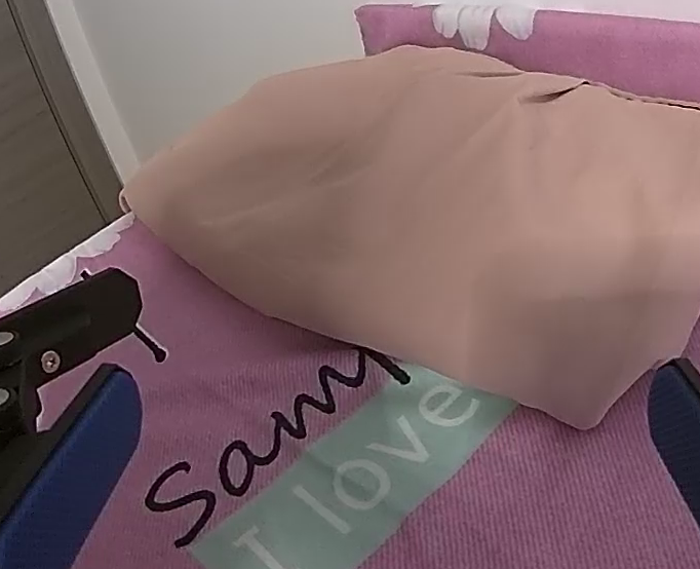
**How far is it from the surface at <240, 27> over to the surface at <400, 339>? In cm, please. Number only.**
56.6

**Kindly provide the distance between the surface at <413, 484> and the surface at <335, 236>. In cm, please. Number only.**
10.4

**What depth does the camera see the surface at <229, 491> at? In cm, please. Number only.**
21.9

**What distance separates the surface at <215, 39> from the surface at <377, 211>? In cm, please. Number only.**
57.8

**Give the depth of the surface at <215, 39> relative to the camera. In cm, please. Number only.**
72.9

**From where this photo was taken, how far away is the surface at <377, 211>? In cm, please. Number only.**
25.1

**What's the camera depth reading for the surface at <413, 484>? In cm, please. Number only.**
20.3

